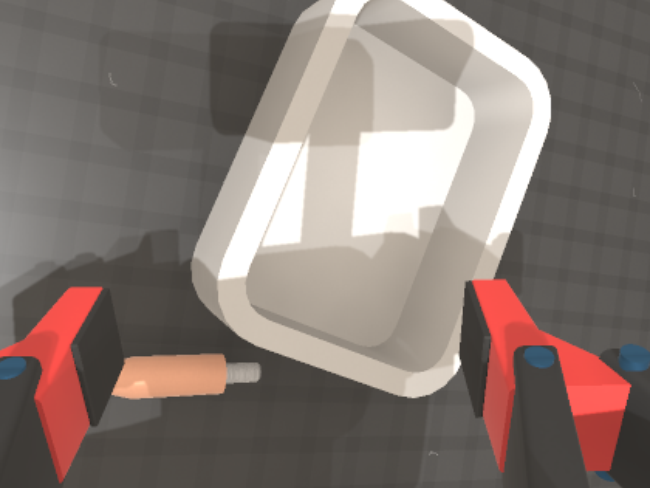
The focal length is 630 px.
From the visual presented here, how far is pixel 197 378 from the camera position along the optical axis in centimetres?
17.5

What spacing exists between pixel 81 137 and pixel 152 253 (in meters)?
0.04

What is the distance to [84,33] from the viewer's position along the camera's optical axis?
0.17m

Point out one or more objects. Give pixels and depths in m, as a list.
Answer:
- tray [373, 186]: 0.199 m
- plug [181, 375]: 0.174 m

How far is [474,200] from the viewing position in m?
0.20

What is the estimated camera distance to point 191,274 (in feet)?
0.60

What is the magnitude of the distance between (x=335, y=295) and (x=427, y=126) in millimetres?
62

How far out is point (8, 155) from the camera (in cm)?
16.2

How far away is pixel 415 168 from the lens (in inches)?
8.03

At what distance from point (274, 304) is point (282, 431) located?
4.0 centimetres

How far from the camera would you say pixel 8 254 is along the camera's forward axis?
164mm

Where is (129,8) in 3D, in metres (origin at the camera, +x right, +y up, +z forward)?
(-0.053, 0.063, 0.169)

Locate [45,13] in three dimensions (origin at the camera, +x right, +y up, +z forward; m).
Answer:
(-0.072, 0.059, 0.161)

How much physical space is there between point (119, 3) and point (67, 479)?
0.13m

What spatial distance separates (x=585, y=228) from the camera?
0.783ft
